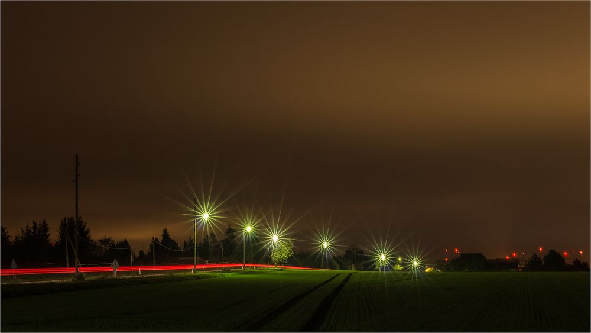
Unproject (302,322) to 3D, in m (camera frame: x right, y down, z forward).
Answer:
(0.31, 6.50, 25.11)

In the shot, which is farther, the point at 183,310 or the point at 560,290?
the point at 560,290

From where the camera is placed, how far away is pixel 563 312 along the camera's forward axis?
102ft

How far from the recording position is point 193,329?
22875 mm

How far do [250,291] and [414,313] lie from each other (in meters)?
18.4

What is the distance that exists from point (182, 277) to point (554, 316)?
45.1m

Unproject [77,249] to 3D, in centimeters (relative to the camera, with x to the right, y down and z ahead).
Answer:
(-2081, 794, 5747)

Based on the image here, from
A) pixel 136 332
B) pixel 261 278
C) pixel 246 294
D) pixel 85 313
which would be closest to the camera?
pixel 136 332

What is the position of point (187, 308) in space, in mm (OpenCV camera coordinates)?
(-5599, 7322, 31125)

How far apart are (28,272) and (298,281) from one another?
108 ft

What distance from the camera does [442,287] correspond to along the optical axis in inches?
2153

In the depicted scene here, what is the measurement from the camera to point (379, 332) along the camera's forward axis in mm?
22031

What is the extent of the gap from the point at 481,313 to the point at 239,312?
12.0m

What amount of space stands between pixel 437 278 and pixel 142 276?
124 ft

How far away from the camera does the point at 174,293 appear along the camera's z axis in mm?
43094

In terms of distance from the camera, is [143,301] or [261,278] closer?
[143,301]

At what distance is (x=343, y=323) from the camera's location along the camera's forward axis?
81.1 ft

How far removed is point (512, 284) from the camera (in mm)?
62219

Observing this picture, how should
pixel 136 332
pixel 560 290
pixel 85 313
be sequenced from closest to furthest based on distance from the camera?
pixel 136 332, pixel 85 313, pixel 560 290

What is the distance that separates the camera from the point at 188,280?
6353 cm

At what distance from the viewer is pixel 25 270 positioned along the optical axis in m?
77.2

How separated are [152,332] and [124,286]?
29.8m

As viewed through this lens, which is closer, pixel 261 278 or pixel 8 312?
pixel 8 312
